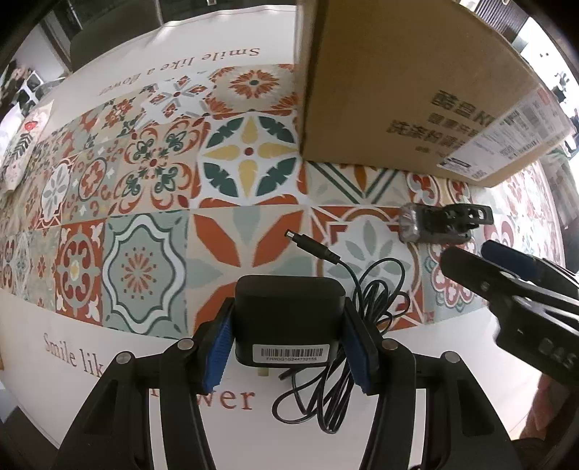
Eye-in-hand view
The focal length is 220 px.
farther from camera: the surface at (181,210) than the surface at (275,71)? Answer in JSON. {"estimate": false}
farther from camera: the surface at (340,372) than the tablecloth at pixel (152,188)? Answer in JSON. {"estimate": false}
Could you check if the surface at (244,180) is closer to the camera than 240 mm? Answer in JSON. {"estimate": true}
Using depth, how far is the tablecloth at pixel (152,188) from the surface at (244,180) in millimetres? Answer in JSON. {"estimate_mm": 84}
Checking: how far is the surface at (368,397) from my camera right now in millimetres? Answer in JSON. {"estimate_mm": 136}
